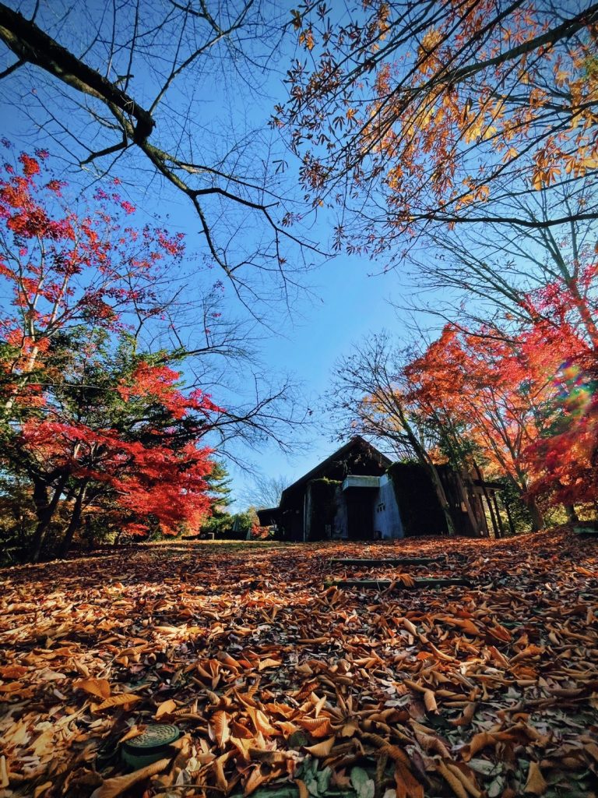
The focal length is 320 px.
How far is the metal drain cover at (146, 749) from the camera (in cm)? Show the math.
Edges: (121, 758), (179, 729)
Real span ≈ 35.2 cm
Span in the image = √((179 − 121)² + (758 − 729)²) = 65 px
Distance = focal length × real span / span in the image = 320 × 35.2 / 65 = 173.3 cm
